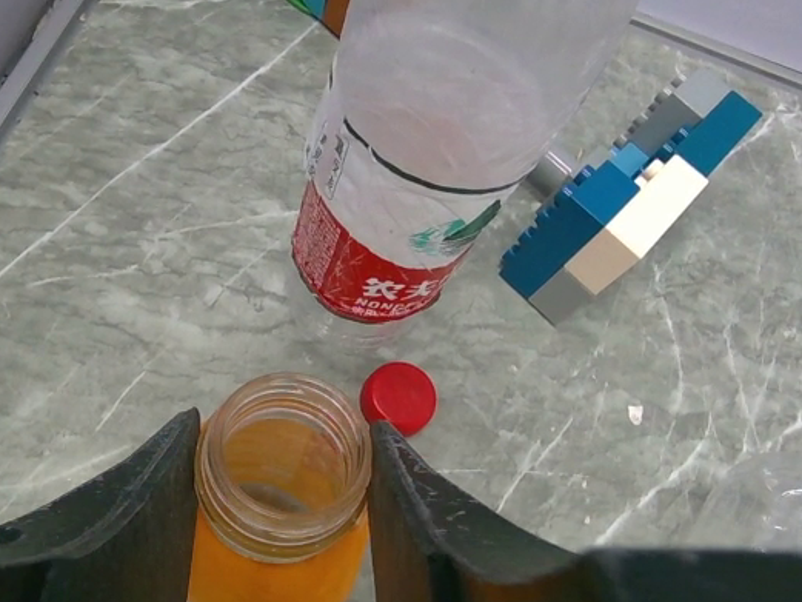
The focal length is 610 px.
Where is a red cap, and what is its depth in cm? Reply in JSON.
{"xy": [399, 397], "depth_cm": 25.5}
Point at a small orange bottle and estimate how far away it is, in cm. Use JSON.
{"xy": [279, 587], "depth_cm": 14.0}
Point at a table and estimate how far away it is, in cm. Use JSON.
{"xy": [54, 296], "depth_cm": 25.6}
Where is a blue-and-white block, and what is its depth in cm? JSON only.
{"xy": [624, 211], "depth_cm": 24.6}
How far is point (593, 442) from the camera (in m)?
0.278
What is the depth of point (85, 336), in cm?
25.2
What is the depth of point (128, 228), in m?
0.274
